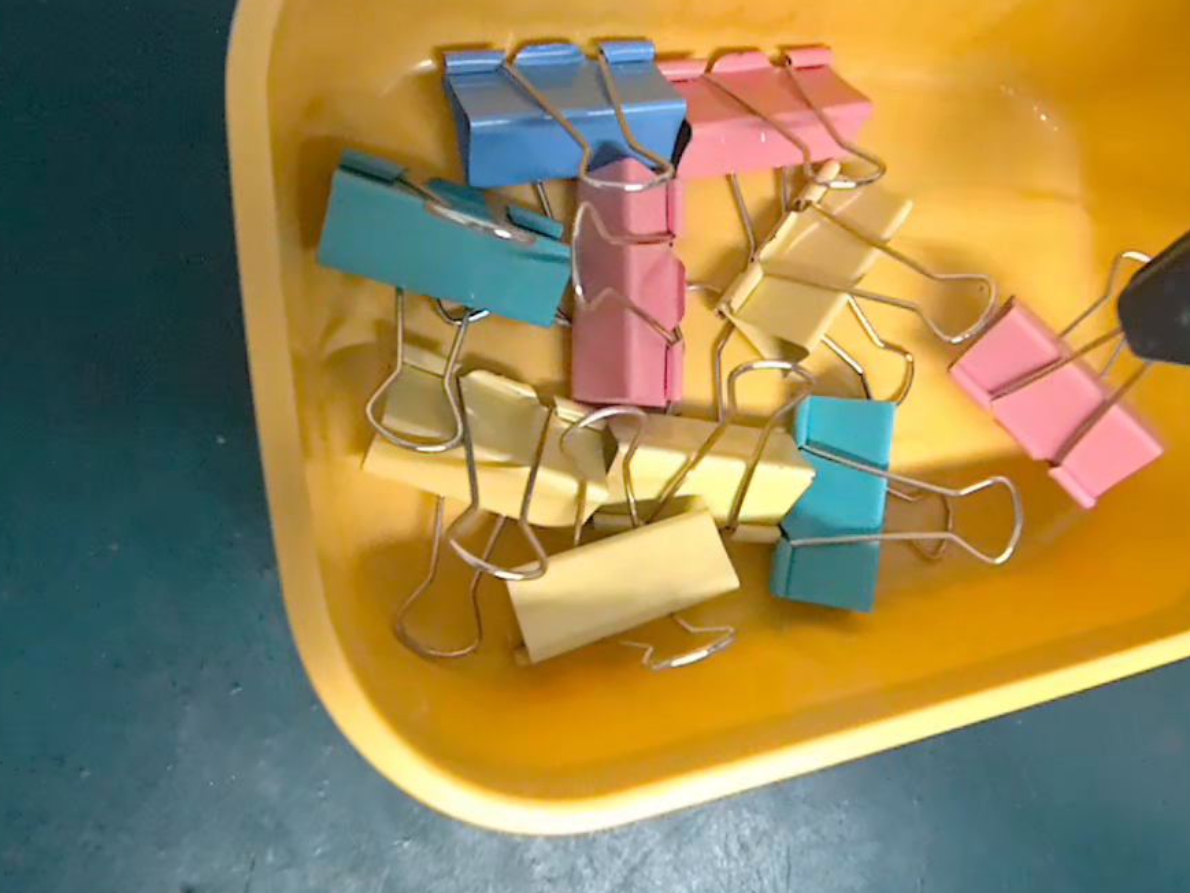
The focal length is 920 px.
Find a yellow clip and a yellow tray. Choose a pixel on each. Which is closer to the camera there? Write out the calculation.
Yellow clip: pixel (653, 570), depth ≈ 20.3 cm
Yellow tray: pixel (1046, 28), depth ≈ 24.4 cm
Compare the depths: 20.3 < 24.4
Closer: yellow clip
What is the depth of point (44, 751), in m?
0.181
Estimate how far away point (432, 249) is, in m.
0.187
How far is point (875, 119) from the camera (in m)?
0.250
